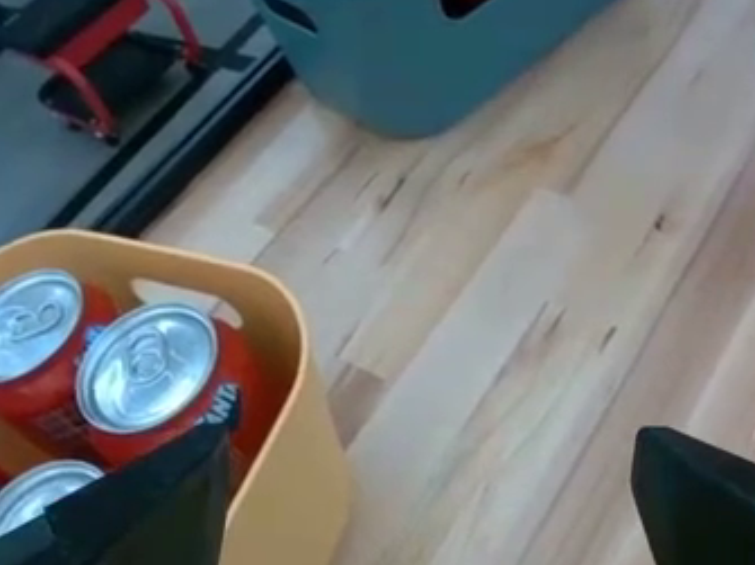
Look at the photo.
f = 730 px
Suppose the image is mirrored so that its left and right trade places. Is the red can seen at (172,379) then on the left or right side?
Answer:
Right.
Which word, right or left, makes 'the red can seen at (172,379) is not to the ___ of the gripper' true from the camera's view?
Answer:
Right.
